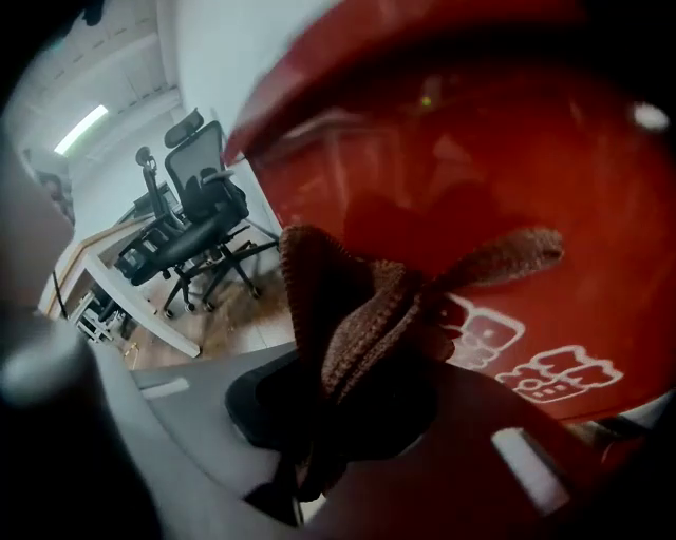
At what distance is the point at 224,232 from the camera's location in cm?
58.1

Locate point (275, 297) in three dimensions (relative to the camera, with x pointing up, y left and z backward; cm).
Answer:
(-13.3, 28.0, -68.3)

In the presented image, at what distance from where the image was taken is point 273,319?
0.604 m

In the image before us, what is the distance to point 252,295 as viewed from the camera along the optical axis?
0.698m

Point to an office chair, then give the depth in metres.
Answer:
(196, 212), 0.733 metres

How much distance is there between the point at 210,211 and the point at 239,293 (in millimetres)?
519

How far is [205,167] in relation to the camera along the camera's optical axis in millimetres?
645

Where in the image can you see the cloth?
(359, 316)

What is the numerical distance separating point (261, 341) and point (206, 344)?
1.065 feet

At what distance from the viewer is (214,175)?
461 millimetres

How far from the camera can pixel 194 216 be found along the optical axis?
0.738 m

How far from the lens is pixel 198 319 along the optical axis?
70.3 centimetres

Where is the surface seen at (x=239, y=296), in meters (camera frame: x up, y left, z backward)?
(-0.148, 0.508, -0.743)

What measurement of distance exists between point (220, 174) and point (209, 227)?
0.213 meters

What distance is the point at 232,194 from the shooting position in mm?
614
